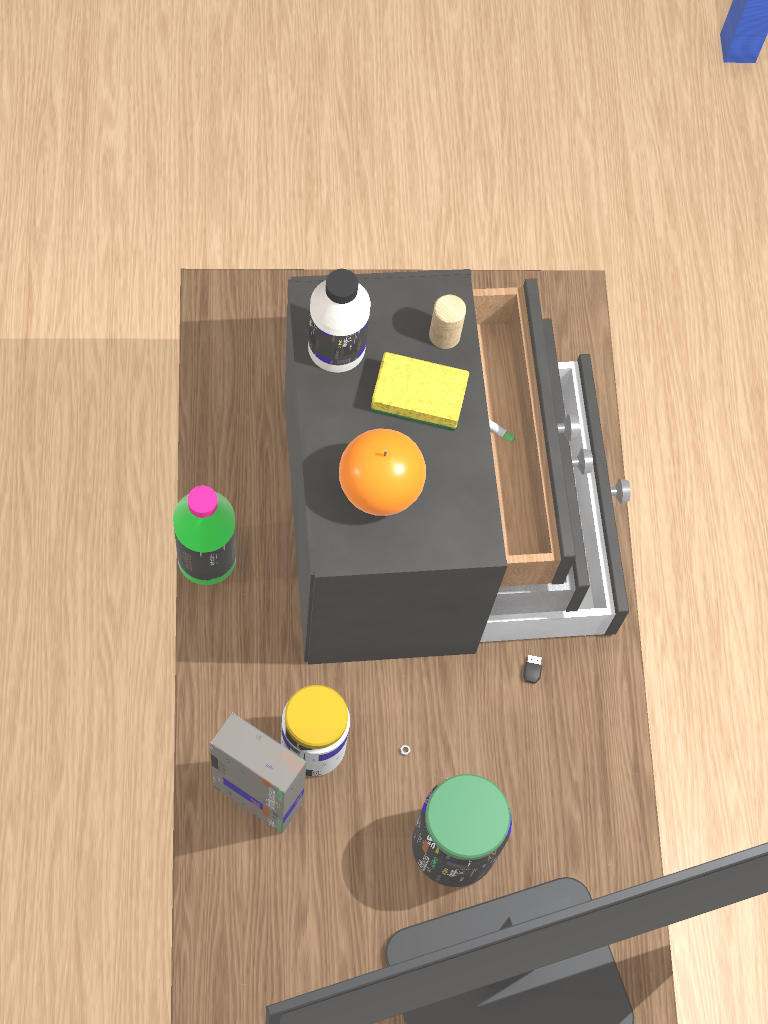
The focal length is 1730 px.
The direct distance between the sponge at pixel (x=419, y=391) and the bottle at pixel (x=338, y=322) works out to 0.11m.
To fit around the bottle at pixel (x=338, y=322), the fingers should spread 0.06m.
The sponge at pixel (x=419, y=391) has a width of 0.08m.
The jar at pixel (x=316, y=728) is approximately 0.07m in width.
